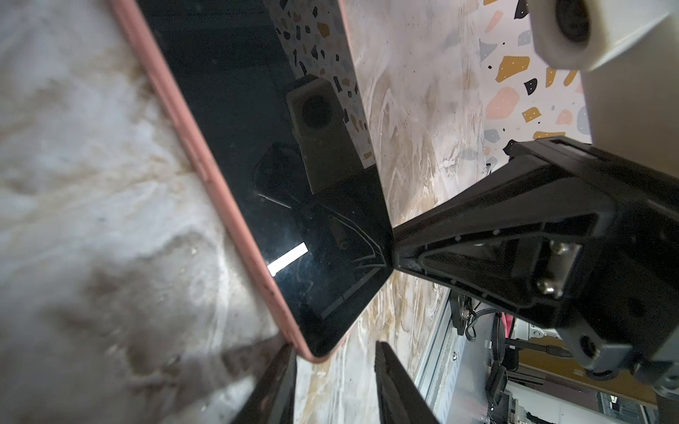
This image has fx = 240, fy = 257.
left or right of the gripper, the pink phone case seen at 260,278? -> Left.
